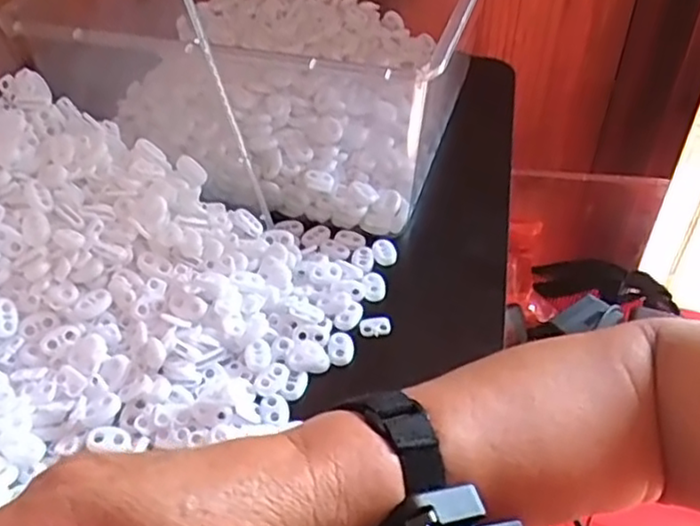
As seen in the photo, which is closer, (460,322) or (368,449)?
(368,449)

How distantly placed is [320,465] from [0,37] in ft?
1.12

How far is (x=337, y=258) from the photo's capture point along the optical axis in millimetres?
465

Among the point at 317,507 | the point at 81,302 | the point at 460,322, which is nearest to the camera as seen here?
the point at 317,507

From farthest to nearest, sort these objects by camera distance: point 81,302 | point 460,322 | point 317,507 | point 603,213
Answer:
point 603,213 → point 460,322 → point 81,302 → point 317,507

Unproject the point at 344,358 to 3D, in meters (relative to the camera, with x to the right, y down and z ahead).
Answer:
(-0.003, 0.057, 0.405)

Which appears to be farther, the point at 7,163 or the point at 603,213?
the point at 603,213

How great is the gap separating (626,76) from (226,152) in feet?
2.32

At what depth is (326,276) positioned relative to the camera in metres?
0.44

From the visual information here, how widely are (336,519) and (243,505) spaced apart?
40 millimetres

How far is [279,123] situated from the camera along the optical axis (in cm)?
51.3

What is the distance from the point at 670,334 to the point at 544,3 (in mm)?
484

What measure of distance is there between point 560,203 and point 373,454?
695mm

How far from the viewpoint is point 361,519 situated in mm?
261

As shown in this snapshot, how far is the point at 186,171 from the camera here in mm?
444

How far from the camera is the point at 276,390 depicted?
38.7cm

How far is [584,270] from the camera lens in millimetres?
814

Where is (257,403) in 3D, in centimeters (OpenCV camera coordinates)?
(-5.3, 8.0, 38.4)

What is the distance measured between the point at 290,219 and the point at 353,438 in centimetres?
25.0

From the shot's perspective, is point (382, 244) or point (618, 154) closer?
point (382, 244)

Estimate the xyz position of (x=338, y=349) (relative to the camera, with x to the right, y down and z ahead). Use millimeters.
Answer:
(-7, 52, 408)

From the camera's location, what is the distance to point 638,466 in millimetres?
326

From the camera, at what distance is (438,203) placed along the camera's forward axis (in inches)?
20.07
